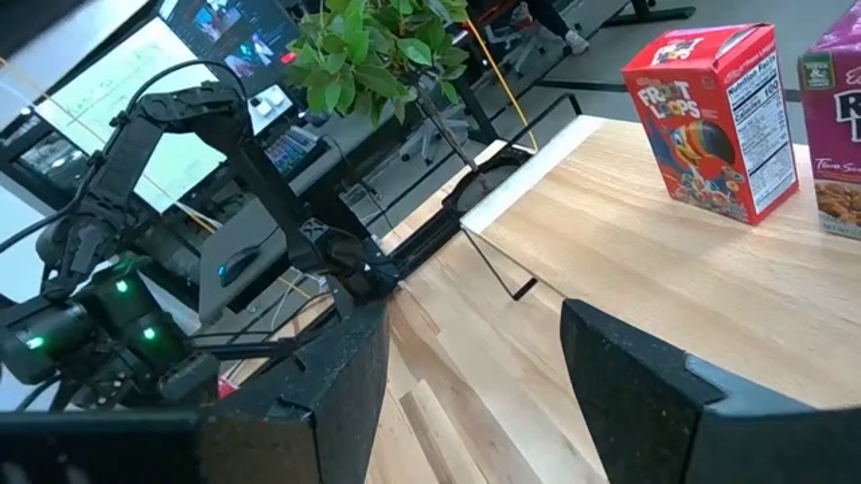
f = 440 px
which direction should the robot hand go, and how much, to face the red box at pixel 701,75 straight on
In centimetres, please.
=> 13.6 centimeters right, 5.8 centimeters up
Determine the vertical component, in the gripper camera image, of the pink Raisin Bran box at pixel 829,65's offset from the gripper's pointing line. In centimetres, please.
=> 6.2 centimeters up
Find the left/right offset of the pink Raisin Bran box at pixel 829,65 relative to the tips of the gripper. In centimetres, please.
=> 16.6 centimeters right
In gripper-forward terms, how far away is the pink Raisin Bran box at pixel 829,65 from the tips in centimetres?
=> ~11.6 centimeters
